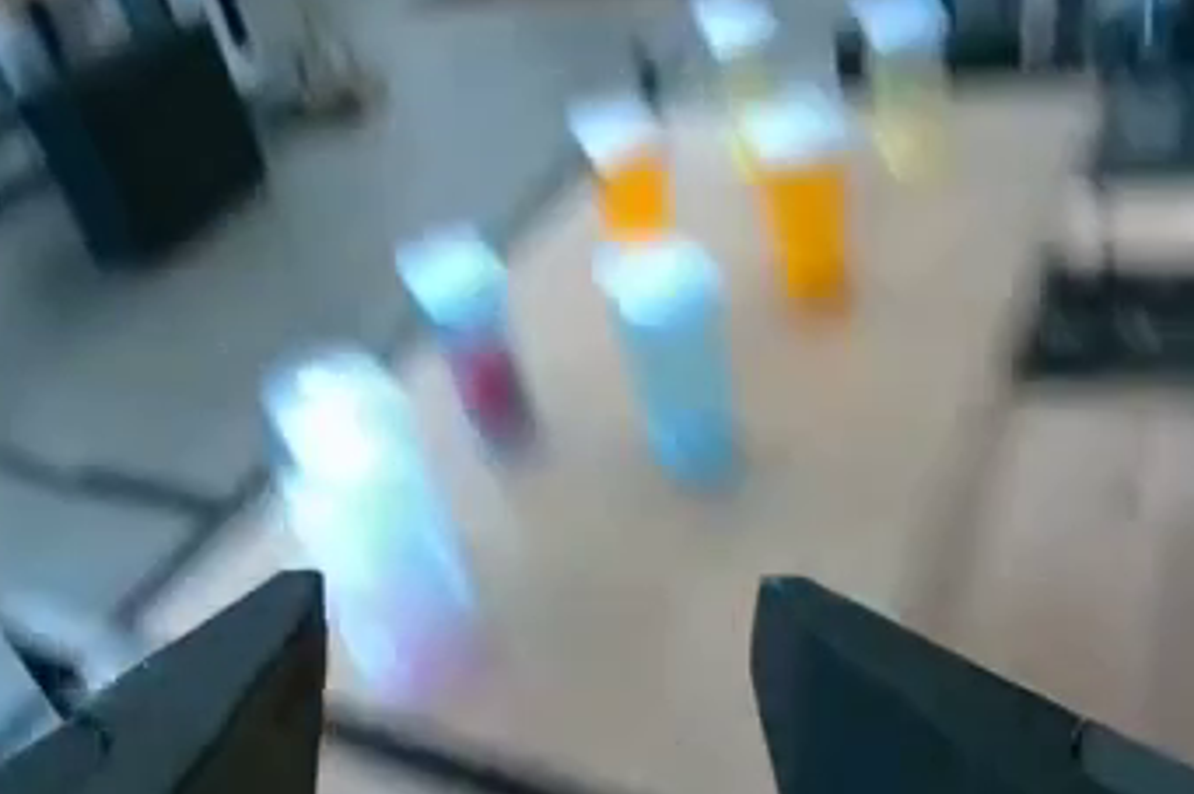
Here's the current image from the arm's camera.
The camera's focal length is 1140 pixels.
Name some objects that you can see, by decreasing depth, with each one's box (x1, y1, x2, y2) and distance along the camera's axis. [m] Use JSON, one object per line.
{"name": "black box", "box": [21, 24, 266, 269], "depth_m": 3.224}
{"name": "yellow bottle", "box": [567, 94, 672, 241], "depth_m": 0.384}
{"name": "yellow bottle", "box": [742, 87, 858, 308], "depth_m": 0.347}
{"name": "dark red bottle", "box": [441, 332, 536, 448], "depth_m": 0.345}
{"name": "clear plastic bottle", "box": [396, 227, 536, 455], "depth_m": 0.331}
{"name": "clear plastic bottle", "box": [595, 238, 742, 486], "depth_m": 0.290}
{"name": "clear plastic bottle", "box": [263, 346, 473, 696], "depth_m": 0.261}

